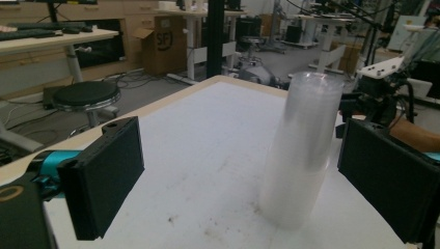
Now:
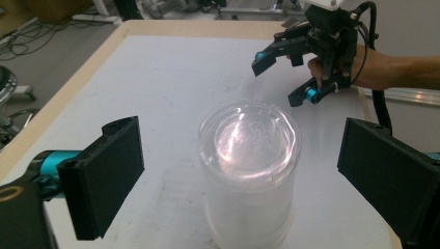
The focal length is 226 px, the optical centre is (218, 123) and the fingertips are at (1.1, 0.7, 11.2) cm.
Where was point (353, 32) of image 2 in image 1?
[393, 99]
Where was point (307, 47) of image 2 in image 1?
[357, 106]
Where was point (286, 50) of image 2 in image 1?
[341, 106]
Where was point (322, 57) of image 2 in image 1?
[366, 113]
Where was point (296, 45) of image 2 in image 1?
[348, 103]
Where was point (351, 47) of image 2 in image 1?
[390, 108]
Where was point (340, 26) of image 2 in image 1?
[384, 94]
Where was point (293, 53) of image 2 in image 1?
[345, 110]
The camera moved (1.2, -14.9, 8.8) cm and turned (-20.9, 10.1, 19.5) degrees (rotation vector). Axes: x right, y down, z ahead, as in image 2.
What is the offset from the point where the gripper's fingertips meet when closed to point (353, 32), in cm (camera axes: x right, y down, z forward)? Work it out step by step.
Match in image 1: (393, 99)
Lens distortion: small
Corrected for the turn = (393, 99) rotated by (20.9, -10.1, -19.5) degrees = (326, -38)
Shift in y = -38 − 32 = -70 px
Pixels from centre = -38 − 123 = -161 px
Depth = (focal length × move down − pixels from centre × move ahead) / shift = (226 × (-14.9) − (-161) × 8.8) / (-70) = (-3367.4 − (-1416.8)) / (-70) = -1950.6 / (-70) = 27.9 cm
Right of the camera ≈ 16.8 cm
Down from the camera ≈ -11.4 cm
Offset = (right, down, depth) − fingertips = (16.8, -11.4, 27.9) − (1.1, 0.7, 11.2) = (15.7, -12.1, 16.7) cm
Would closing now pinch that exact spot? no
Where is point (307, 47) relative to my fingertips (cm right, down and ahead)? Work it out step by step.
Match in image 1: (357, 106)
Lens distortion: small
Corrected for the turn = (357, 106) rotated by (20.9, -10.1, -19.5) degrees = (294, -19)
Shift in y = -19 − 47 = -66 px
Pixels from centre = -19 − 123 = -142 px
Depth = (focal length × move down − pixels from centre × move ahead) / shift = (226 × (-14.9) − (-142) × 8.8) / (-66) = (-3367.4 − (-1249.6)) / (-66) = -2117.8 / (-66) = 32.1 cm
Right of the camera ≈ 12.7 cm
Down from the camera ≈ -11.0 cm
Offset = (right, down, depth) − fingertips = (12.7, -11.0, 32.1) − (1.1, 0.7, 11.2) = (11.6, -11.7, 20.9) cm
Would closing now pinch that exact spot? no
